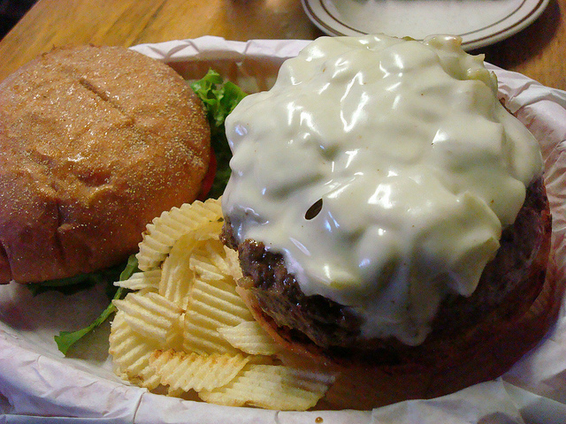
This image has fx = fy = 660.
How far should the jaws open to grab the melted white cheese seen at (379, 173)? Reply in plain English.
Answer: To fit around the melted white cheese seen at (379, 173), the fingers should spread 9.3 cm.
Which one is closer up, the pile of potato chips seen at (202, 323) or the beef patty seen at (452, 315)? Reply in plain English.
Answer: Comparing the pile of potato chips seen at (202, 323) and the beef patty seen at (452, 315), the smaller distance from the camera belongs to the beef patty.
For my lab report, what is the width of the pile of potato chips seen at (202, 323)? Reply in plain English.
Answer: The pile of potato chips seen at (202, 323) has a width of 8.0 cm.
I want to know how far the melted white cheese seen at (379, 173) is from the camera. Reply in plain English.
Answer: The z-distance from the camera to the melted white cheese seen at (379, 173) is 19.9 cm.
